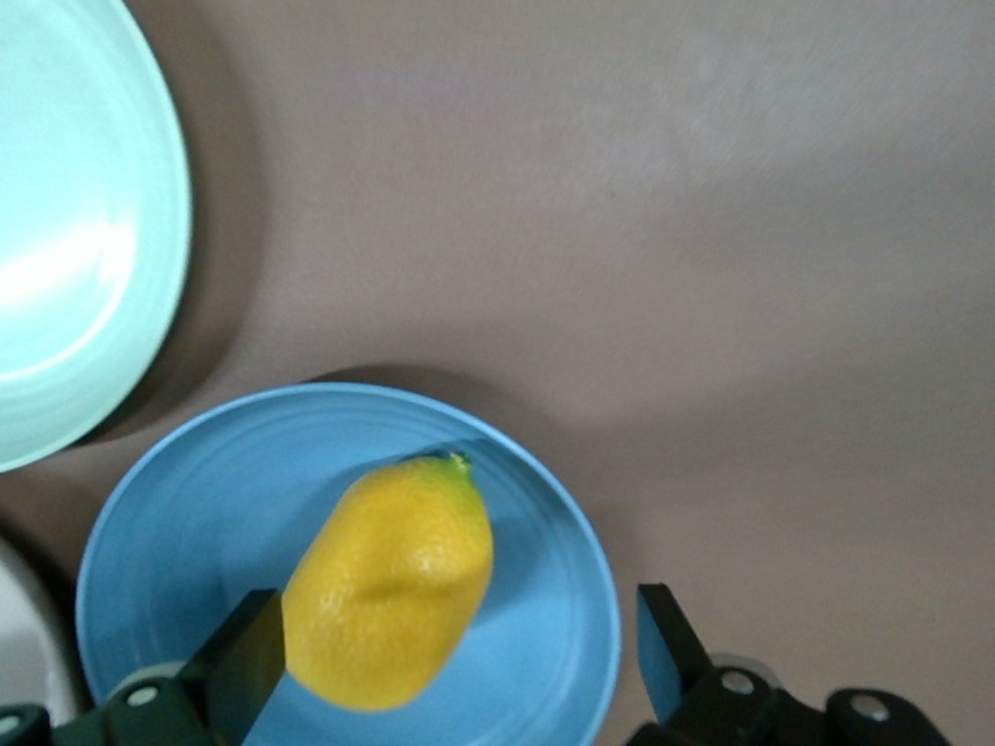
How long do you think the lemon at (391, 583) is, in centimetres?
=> Along its longest axis, the lemon at (391, 583) measures 8.4 centimetres.
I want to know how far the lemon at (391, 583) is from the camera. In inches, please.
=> From where the picture was taken, the lemon at (391, 583) is about 7.0 inches away.
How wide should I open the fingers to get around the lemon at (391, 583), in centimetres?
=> From the image, the width of the lemon at (391, 583) is estimated at 5.6 centimetres.
